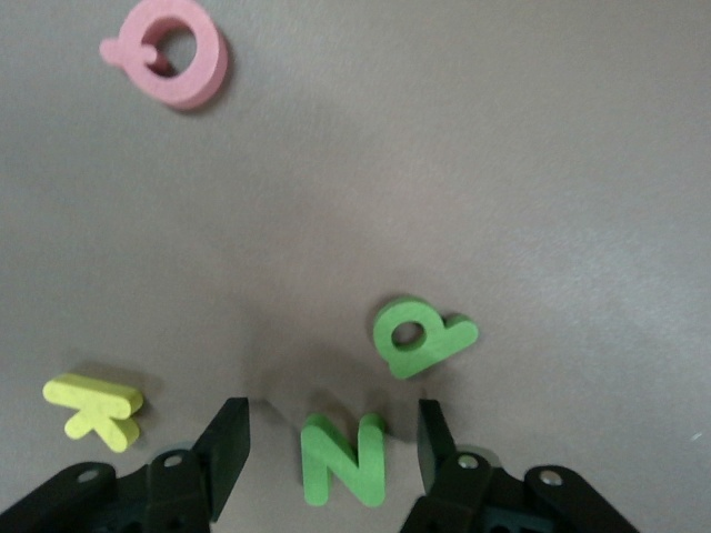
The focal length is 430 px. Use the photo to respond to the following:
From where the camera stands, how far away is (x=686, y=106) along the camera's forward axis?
0.441 feet

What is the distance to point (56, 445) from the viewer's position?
0.547ft

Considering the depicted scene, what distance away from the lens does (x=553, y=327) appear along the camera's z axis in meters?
0.147

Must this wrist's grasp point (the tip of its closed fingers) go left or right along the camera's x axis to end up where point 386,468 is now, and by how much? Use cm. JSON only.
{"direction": "right", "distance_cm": 2.0}

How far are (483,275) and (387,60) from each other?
7.7cm

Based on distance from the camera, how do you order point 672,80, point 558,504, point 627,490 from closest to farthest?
1. point 558,504
2. point 672,80
3. point 627,490

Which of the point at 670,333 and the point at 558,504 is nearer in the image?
the point at 558,504

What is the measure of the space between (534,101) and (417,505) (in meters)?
0.122

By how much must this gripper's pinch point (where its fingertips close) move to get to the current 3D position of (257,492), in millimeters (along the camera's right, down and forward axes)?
(-29, 23, 0)

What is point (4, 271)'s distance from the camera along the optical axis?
157mm

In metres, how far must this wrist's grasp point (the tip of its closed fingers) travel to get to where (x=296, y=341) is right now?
0.040

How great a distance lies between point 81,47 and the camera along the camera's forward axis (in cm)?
14.3

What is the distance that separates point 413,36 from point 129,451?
18.2 cm

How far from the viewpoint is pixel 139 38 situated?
134 mm

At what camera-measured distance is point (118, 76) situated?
14.4cm

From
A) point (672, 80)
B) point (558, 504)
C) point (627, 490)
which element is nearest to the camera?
point (558, 504)

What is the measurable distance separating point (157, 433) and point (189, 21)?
0.476 feet

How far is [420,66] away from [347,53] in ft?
0.079

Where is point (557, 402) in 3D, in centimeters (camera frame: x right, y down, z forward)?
(7.0, 4.6, 15.1)

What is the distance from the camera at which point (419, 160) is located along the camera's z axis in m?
0.142

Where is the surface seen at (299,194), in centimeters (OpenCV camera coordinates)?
(-2.0, -2.6, 14.6)

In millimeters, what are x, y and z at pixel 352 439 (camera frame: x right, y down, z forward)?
(-2, 62, 159)

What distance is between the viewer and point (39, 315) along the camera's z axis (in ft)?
0.522

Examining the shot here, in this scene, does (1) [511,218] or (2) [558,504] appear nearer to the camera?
(2) [558,504]

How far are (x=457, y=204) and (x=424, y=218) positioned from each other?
0.038ft

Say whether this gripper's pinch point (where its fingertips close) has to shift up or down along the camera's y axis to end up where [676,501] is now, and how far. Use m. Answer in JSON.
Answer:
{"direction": "down", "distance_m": 0.020}
